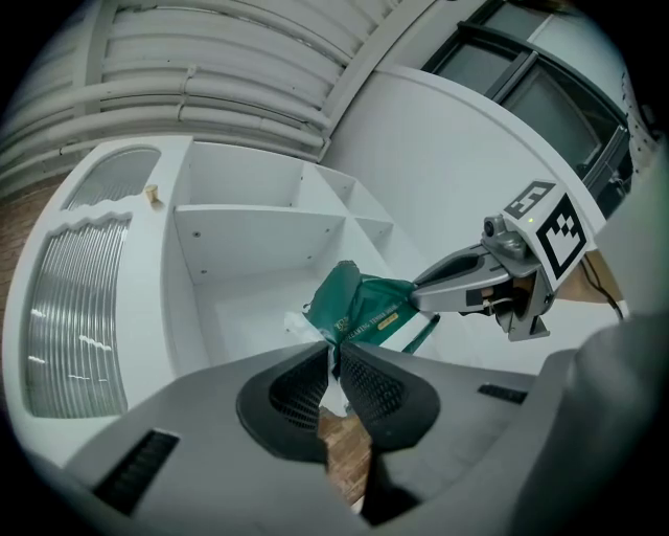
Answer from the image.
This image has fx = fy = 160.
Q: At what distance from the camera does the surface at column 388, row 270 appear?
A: 385 mm
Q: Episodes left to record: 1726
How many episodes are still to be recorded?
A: 1726 episodes
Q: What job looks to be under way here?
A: Two grippers seem to be handling a green package in front of an open white cabinet.
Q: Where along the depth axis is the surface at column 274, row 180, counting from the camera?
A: 526 mm
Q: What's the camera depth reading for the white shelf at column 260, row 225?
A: 299 mm
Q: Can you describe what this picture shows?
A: A wide-angle view from a gripper shows a green package held in front of an open white cabinet, with a second gripper bearing black-and-white markers on the right.
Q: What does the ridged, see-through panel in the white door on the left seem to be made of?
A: It seems to be made of ribbed clear glass or plastic.
